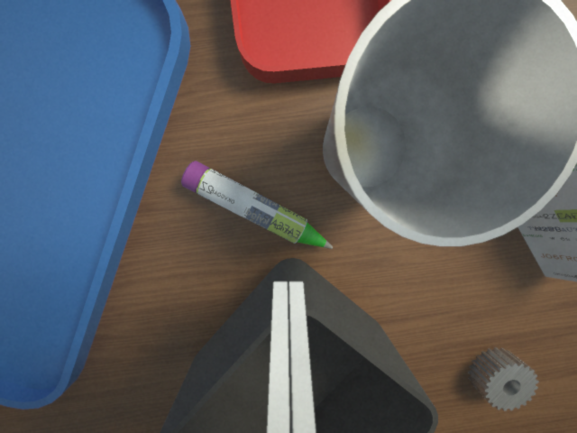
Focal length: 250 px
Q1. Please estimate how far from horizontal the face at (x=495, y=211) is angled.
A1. approx. 82°

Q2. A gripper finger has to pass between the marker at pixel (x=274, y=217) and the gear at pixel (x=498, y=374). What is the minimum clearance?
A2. approx. 15.2cm

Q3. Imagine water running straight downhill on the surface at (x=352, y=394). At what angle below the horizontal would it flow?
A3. approx. 90°

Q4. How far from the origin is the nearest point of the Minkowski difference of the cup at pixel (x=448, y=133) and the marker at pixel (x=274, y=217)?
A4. approx. 3.1cm

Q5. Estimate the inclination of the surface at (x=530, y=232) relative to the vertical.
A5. approx. 18°

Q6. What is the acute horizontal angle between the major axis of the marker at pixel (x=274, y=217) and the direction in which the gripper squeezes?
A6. approx. 28°

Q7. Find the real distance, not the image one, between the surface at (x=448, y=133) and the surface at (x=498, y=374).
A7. approx. 18.1cm

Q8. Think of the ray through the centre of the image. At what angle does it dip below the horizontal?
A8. approx. 80°

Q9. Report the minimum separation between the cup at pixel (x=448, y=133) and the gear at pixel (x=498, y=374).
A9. approx. 15.4cm

